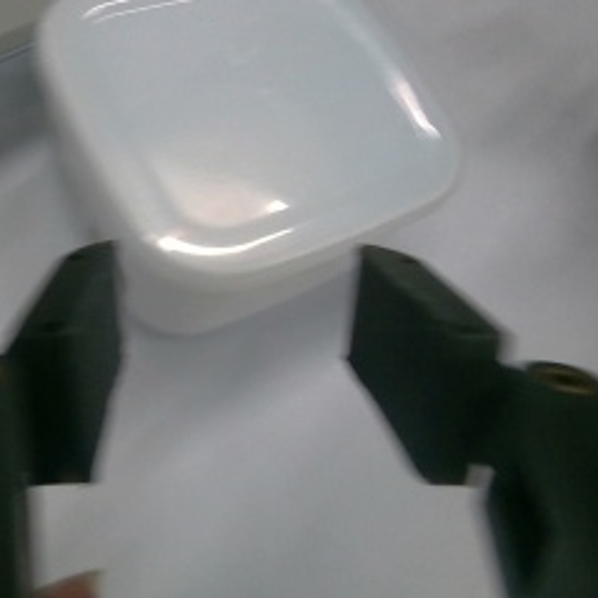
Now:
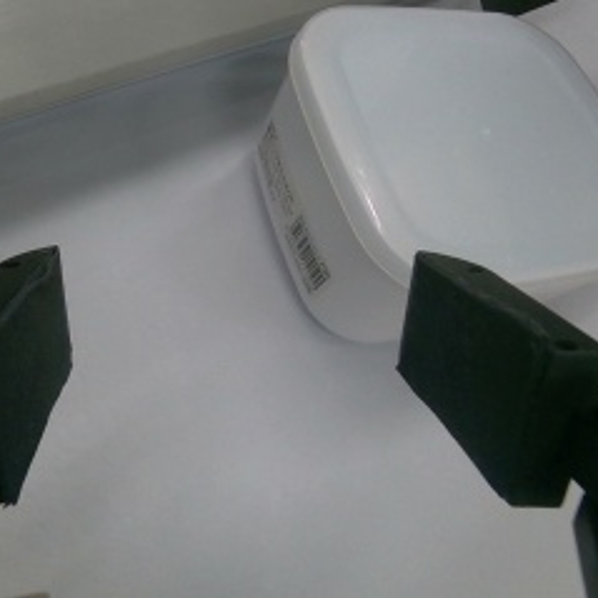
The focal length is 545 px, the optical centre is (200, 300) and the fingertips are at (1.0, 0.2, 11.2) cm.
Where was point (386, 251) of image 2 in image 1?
[169, 260]
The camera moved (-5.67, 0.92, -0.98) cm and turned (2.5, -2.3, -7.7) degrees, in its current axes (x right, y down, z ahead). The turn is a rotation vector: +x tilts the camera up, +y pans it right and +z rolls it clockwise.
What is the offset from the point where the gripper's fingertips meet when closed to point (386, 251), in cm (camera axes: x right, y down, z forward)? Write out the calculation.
Match in image 1: (169, 260)
Lens distortion: small
With the camera's turn undone = (169, 260) rotated by (-2.5, 2.3, 7.7) degrees = (195, 282)
Shift in x = 195 - 386 = -191 px
Pixels from centre = 195 - 200 = -5 px
Depth = (focal length × move right - pixels from centre × move ahead) / shift = (545 × (-5.67) - (-5) × (-0.98)) / (-191) = (-3090.15 - 4.9) / (-191) = -3095.05 / (-191) = 16.2 cm
Right of the camera = (x - centre x) × depth / focal length = (386 - 200) × 16.2 / 545 = 5.5 cm
Down from the camera = (y - centre y) × depth / focal length = (251 - 300) × 16.2 / 545 = -1.5 cm
Offset = (right, down, depth) - fingertips = (5.5, -1.5, 16.2) - (1.0, 0.2, 11.2) = (4.5, -1.7, 5.0) cm
Is that point where the fingertips would close? no
